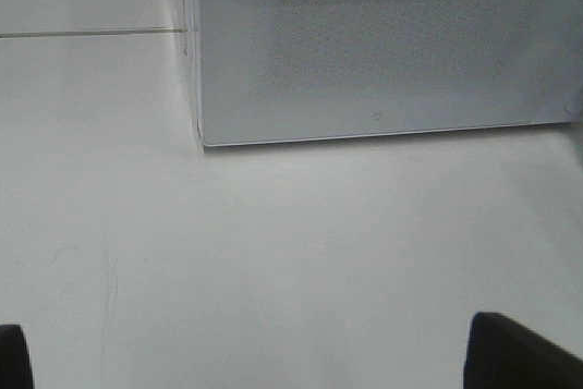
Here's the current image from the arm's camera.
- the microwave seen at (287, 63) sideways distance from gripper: 3.3 cm to the right
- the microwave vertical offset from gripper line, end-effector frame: 3.9 cm up
